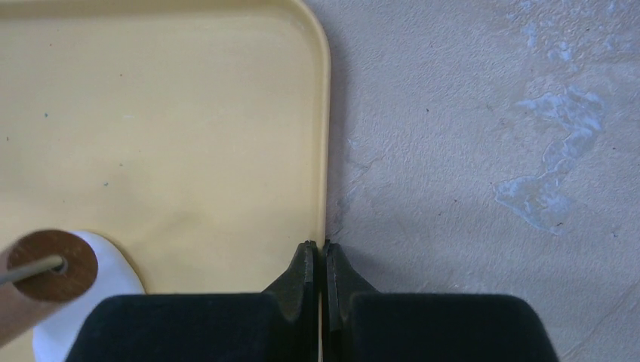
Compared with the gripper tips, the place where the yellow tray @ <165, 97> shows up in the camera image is higher.
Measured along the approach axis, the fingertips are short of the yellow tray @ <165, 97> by 0.058 m.
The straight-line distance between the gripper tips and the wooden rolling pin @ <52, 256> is 0.104 m.
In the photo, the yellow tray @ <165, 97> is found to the left of the gripper.
